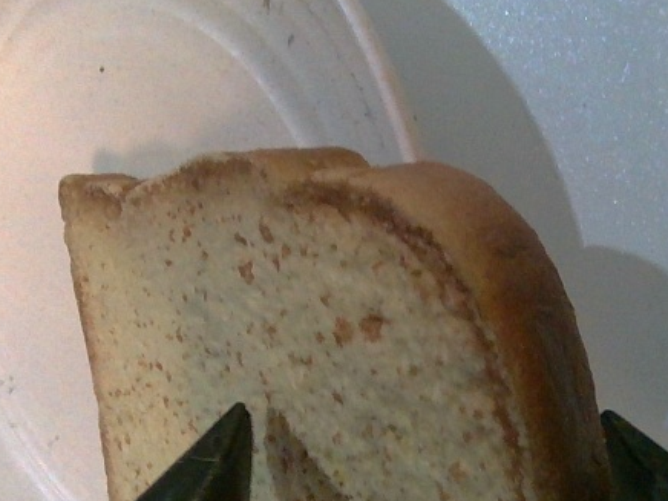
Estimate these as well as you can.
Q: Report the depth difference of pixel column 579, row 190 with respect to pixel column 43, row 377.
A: approximately -9.8 cm
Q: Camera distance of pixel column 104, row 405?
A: approximately 16.5 cm
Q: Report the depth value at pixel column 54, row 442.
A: approximately 21.5 cm
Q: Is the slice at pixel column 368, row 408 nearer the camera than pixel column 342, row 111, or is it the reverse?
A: the slice at pixel column 368, row 408
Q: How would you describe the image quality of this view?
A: Somewhat grainy and soft, with visible shadows
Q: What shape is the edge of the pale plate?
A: Curved, apparently round
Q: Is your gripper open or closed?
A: It is open, with its two dark fingers spread well apart.
